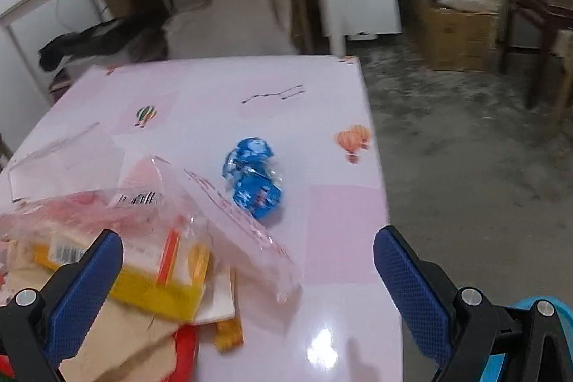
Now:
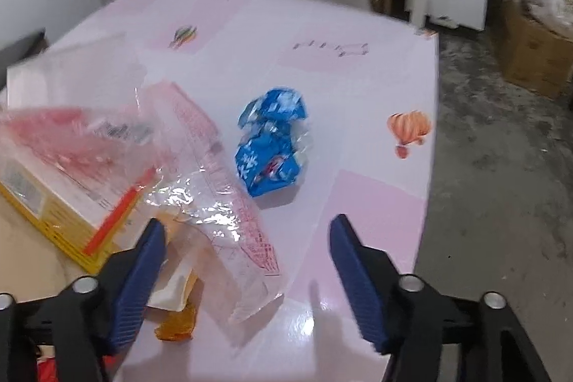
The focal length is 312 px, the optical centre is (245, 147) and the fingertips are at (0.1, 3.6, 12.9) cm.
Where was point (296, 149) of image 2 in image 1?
[273, 180]
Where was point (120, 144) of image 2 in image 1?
[147, 207]
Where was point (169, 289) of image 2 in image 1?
[216, 306]
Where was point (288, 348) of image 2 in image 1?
[323, 321]
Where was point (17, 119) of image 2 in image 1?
[51, 207]
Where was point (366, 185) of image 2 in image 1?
[334, 191]
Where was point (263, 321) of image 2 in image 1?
[293, 308]
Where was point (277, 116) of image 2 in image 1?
[253, 159]
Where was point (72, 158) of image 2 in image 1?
[118, 223]
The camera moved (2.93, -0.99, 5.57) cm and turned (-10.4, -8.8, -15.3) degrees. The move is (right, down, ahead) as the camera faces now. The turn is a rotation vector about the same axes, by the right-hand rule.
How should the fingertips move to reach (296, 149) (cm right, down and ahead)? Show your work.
Same point in image 1: (273, 180)
Lens distortion: small
With the camera's turn undone = (273, 180) rotated by (10.4, 8.8, 15.3) degrees = (319, 137)
Shift in x = 319 - 296 = 23 px
Pixels from centre = 319 - 245 = 74 px
Depth = (focal length × move right - pixels from centre × move ahead) / shift = (312 × 2.93 - 74 × 5.57) / 23 = (914.16 - 412.18) / 23 = 501.98 / 23 = 21.8 cm
Right of the camera = (x - centre x) × depth / focal length = (296 - 245) × 21.8 / 312 = 3.6 cm
Down from the camera = (y - centre y) × depth / focal length = (149 - 147) × 21.8 / 312 = 0.1 cm
Offset = (right, down, depth) - fingertips = (3.6, 0.1, 21.8) - (0.1, 3.6, 12.9) = (3.5, -3.5, 8.9) cm
Between the fingers? no
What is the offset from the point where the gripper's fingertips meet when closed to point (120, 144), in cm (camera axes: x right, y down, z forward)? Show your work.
Same point in image 1: (147, 207)
Lens distortion: small
With the camera's turn undone = (147, 207) rotated by (10.4, 8.8, 15.3) degrees = (194, 129)
Shift in x = 194 - 120 = 74 px
Pixels from centre = 194 - 245 = -51 px
Depth = (focal length × move right - pixels from centre × move ahead) / shift = (312 × 2.93 - (-51) × 5.57) / 74 = (914.16 - (-284.07)) / 74 = 1198.23 / 74 = 16.2 cm
Right of the camera ≈ -6.9 cm
Down from the camera ≈ -0.2 cm
Offset = (right, down, depth) - fingertips = (-6.9, -0.2, 16.2) - (0.1, 3.6, 12.9) = (-7.0, -3.8, 3.3) cm
Between the fingers? no
